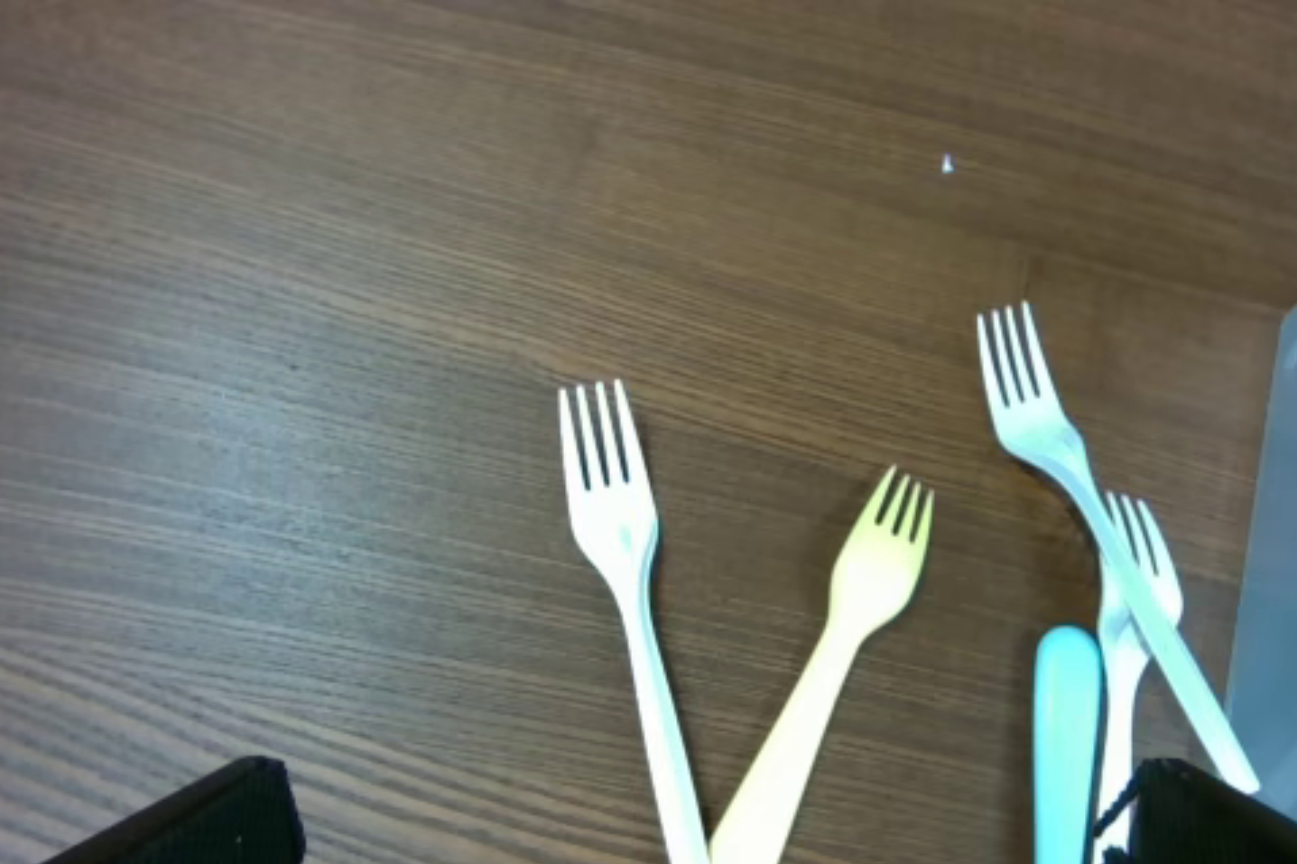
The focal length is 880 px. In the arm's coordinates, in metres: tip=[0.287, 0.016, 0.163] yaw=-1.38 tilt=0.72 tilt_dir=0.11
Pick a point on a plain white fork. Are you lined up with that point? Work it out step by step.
Plain white fork: at (613, 510)
Going straight down, the gripper lands at: (675, 750)
Gap right in the image ≈ -0.021 m
Gap up in the image ≈ 0.071 m
Image right, in the arm's axes = (cos(yaw), sin(yaw)) = (cos(-1.38), sin(-1.38)) = (0.190, -0.982)
Image up, in the arm's axes = (-sin(yaw), cos(yaw)) = (0.982, 0.190)
Move = gap right × image right + gap up × image up = -0.021 × (0.190, -0.982) + 0.071 × (0.982, 0.190) = (0.066, 0.034) m
Target = tip + move = (0.287, 0.016) + (0.066, 0.034) = (0.353, 0.050) m
Distance to move = √(0.066² + 0.034²) = 0.074 m
Lined up (within 0.02 m)? 0.074 ≥ 0.02, so no
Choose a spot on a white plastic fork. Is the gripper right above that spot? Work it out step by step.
White plastic fork: at (1032, 429)
Going straight down, the gripper lands at: (675, 750)
Gap right in the image ≈ 0.120 m
Gap up in the image ≈ 0.105 m
Image right, in the arm's axes = (cos(yaw), sin(yaw)) = (cos(-1.38), sin(-1.38)) = (0.190, -0.982)
Image up, in the arm's axes = (-sin(yaw), cos(yaw)) = (0.982, 0.190)
Move = gap right × image right + gap up × image up = 0.120 × (0.190, -0.982) + 0.105 × (0.982, 0.190) = (0.126, -0.098) m
Target = tip + move = (0.287, 0.016) + (0.126, -0.098) = (0.413, -0.082) m
Distance to move = √(0.126² + (-0.098)²) = 0.160 m
Lined up (within 0.02 m)? 0.160 ≥ 0.02, so no
